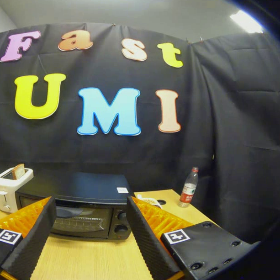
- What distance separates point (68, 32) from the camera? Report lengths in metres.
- Point (68, 32) lies at roughly 0.697 m from the camera.
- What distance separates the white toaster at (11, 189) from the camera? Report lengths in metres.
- The white toaster at (11, 189) lies at roughly 0.309 m from the camera.
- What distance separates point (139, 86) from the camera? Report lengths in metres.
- Point (139, 86) lies at roughly 0.877 m from the camera.
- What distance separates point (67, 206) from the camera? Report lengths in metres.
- Point (67, 206) lies at roughly 0.291 m from the camera.
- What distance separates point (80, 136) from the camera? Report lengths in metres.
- Point (80, 136) lies at roughly 0.769 m from the camera.
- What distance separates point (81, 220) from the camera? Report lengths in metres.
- Point (81, 220) lies at roughly 0.313 m from the camera.
